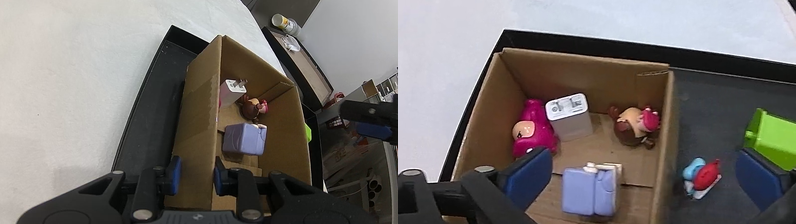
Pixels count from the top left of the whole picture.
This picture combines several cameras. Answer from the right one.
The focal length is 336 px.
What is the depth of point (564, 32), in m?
0.390
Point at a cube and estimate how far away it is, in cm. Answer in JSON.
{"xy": [778, 138], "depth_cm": 26.0}
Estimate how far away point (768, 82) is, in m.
0.333
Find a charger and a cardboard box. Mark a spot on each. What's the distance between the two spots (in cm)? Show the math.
Charger: pixel (569, 117), depth ≈ 27.4 cm
Cardboard box: pixel (584, 61), depth ≈ 25.5 cm
Gap across the image ≈ 4.9 cm
Depth gap = 27.4 - 25.5 = 1.9 cm
Total distance = √(gap across the image² + depth gap²) = √(4.9² + 1.9²) = 5.3 cm
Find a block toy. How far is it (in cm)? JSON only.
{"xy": [589, 190], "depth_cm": 24.3}
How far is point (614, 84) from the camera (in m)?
0.271
